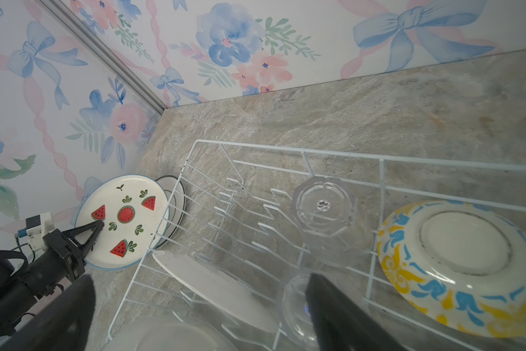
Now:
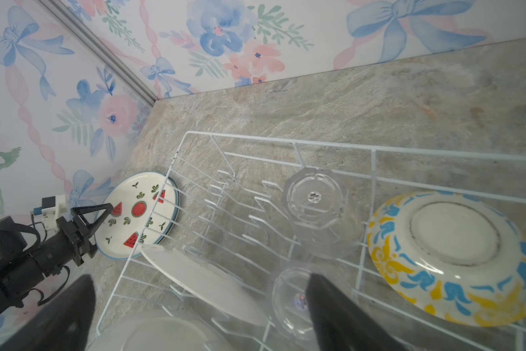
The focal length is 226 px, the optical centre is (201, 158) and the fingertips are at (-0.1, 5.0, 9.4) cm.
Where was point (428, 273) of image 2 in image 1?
[439, 282]
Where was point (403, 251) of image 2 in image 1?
[413, 260]
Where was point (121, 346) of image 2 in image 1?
out of view
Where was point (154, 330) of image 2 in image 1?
[164, 336]
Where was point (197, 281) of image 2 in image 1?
[208, 286]
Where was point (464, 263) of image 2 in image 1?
[475, 272]
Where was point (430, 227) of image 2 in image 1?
[439, 236]
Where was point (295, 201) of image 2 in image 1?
[304, 209]
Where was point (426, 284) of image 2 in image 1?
[437, 293]
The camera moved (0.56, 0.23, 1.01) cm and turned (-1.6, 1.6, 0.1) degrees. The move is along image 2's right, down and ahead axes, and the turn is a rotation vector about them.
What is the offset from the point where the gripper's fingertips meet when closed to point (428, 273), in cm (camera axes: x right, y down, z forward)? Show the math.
Same point in image 1: (439, 282)
Lens distortion: small
Without the rotation = (439, 282) rotated by (1.6, -1.6, -0.1) degrees = (423, 270)
Parallax in x = 423 - 428 = -5 px, too small to triangulate
Estimated depth ≈ 19.9 cm
Right of the camera ≈ 20.1 cm
Down from the camera ≈ 9.4 cm
Offset = (right, down, depth) - fingertips = (20.1, 9.4, 19.9) - (-0.1, 5.0, 9.4) = (20.2, 4.4, 10.5) cm
Would the fingertips close on that exact spot? no
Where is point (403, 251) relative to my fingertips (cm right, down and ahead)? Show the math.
Same point in image 1: (413, 260)
Lens distortion: small
Without the rotation = (413, 260) rotated by (1.6, -1.6, -0.1) degrees = (399, 250)
Parallax in x = 399 - 403 = -4 px, too small to triangulate
Estimated depth ≈ 21.3 cm
Right of the camera ≈ 19.2 cm
Down from the camera ≈ 8.2 cm
Offset = (right, down, depth) - fingertips = (19.2, 8.2, 21.3) - (-0.1, 5.0, 9.4) = (19.3, 3.2, 11.9) cm
Would the fingertips close on that exact spot? no
